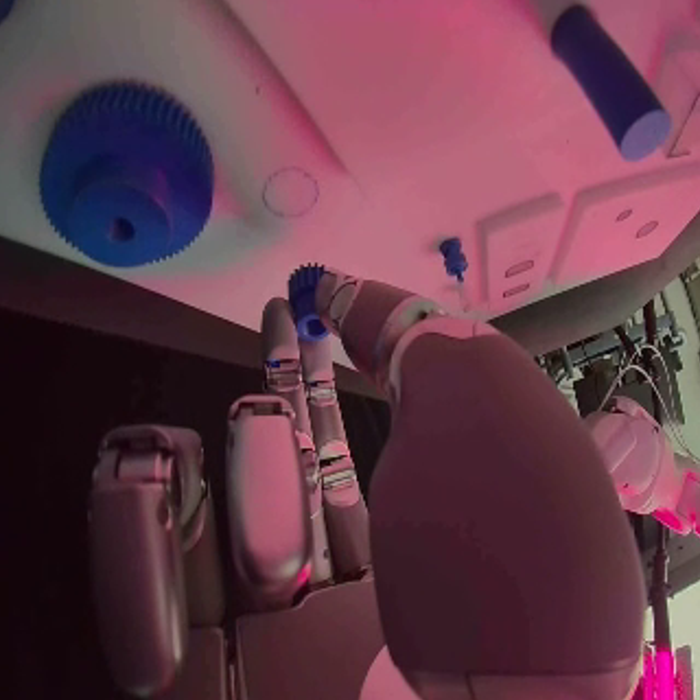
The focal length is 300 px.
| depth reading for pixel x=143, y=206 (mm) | 78 |
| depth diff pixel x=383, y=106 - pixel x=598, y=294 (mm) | -209 |
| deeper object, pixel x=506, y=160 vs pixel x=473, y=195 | pixel x=473, y=195 |
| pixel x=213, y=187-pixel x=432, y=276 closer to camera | pixel x=213, y=187 |
